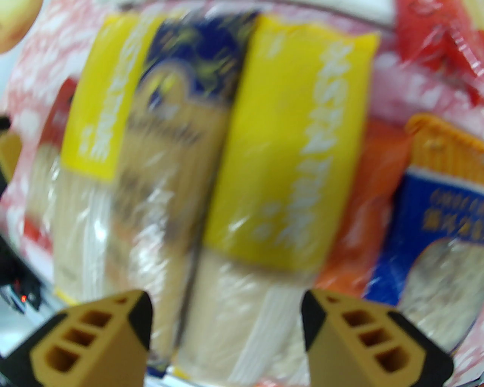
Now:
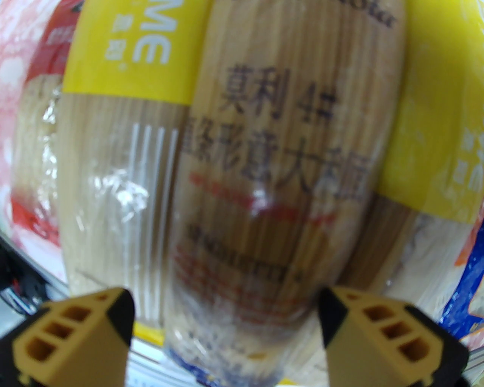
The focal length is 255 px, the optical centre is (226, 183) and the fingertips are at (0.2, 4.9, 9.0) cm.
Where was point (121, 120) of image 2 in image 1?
[86, 188]
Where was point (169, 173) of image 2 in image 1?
[107, 221]
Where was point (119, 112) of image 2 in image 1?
[85, 183]
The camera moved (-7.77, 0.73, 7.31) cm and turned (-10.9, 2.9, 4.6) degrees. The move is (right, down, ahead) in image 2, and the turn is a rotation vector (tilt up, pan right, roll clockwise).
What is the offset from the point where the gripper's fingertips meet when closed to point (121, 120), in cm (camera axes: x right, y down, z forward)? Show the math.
Match in image 1: (86, 188)
Lens distortion: too large to triangulate
Depth by eye ≈ 10.0 cm
Right of the camera ≈ -4.6 cm
Down from the camera ≈ -2.7 cm
Offset = (right, down, depth) - fingertips = (-4.6, -2.7, 10.0) - (0.2, 4.9, 9.0) = (-4.8, -7.6, 1.0) cm
Is that point where the fingertips would close? no
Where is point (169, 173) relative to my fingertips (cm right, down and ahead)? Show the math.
Match in image 1: (107, 221)
Lens distortion: too large to triangulate
Depth by eye ≈ 10.6 cm
Right of the camera = (x - centre x) * depth / focal length = (169 - 226) * 10.6 / 255 = -2.4 cm
Down from the camera = (y - centre y) * depth / focal length = (173 - 183) * 10.6 / 255 = -0.4 cm
Offset = (right, down, depth) - fingertips = (-2.4, -0.4, 10.6) - (0.2, 4.9, 9.0) = (-2.6, -5.3, 1.6) cm
Is that point where the fingertips would close? no
